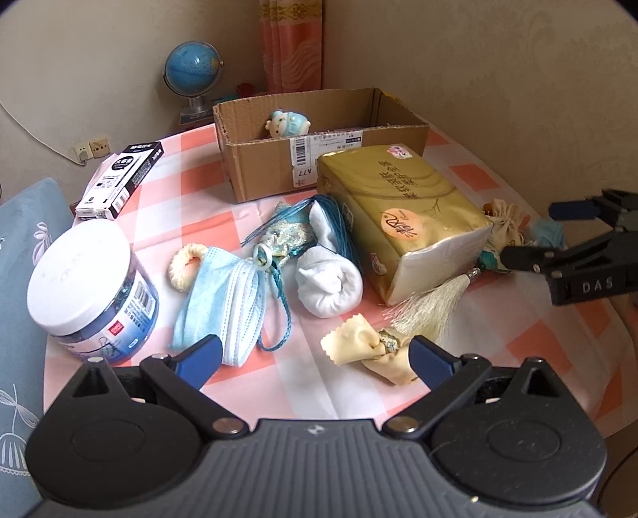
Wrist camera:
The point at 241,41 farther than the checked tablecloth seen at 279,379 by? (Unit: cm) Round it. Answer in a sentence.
The camera's distance to the point at 241,41 is greater than its distance to the checked tablecloth seen at 279,379 by 72 cm.
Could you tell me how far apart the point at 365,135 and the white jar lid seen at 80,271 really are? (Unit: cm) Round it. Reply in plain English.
Straight-line distance, the point at 365,135 to the white jar lid seen at 80,271: 28 cm.
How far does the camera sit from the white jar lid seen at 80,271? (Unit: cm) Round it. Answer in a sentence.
The white jar lid seen at 80,271 is at a depth of 16 cm.
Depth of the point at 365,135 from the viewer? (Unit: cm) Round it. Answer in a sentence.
The distance between the lens and the point at 365,135 is 28 cm.
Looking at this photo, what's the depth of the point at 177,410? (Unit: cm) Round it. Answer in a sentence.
The depth of the point at 177,410 is 7 cm.
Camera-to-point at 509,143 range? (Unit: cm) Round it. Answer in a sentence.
The photo places the point at 509,143 at a depth of 32 cm.
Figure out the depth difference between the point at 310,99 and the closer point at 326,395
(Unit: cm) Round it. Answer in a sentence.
Relative to the camera, the point at 310,99 is deeper than the point at 326,395 by 18 cm.
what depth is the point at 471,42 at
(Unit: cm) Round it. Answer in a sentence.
The distance from the camera to the point at 471,42 comes out to 30 cm.
